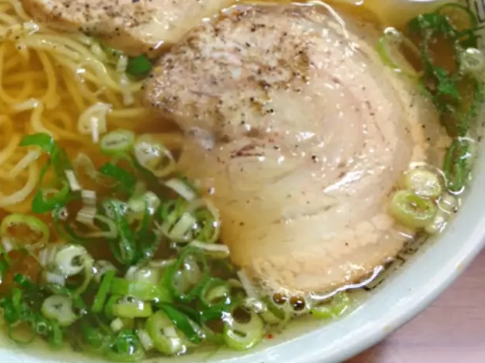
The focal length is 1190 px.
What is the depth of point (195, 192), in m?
0.312
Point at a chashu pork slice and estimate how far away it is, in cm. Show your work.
Pixel: (295, 142)
Edge pixels: (227, 13), (370, 273)
Size in pixels = √((370 − 227)² + (273 − 13)²) = 297 px
Real size ≈ 7.8 cm
Distance = focal length × real size / size in pixels = 1190 × 7.8 / 297 = 31.3 cm
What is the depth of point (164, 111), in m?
0.319
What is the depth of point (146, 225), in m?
0.307
